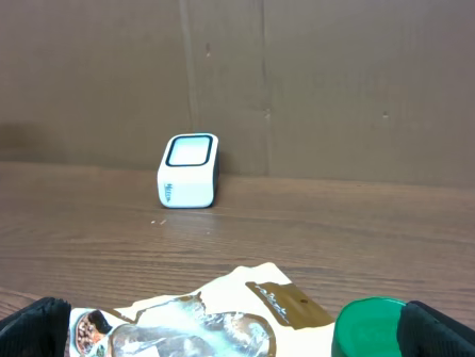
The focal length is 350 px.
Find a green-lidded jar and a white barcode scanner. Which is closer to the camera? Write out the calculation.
Green-lidded jar: at (366, 352), depth ≈ 19.9 cm
White barcode scanner: at (189, 166), depth ≈ 55.5 cm
Depths: 19.9 < 55.5
Answer: green-lidded jar
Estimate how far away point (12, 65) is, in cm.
76.9
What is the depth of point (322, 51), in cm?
54.6
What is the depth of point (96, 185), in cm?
67.2
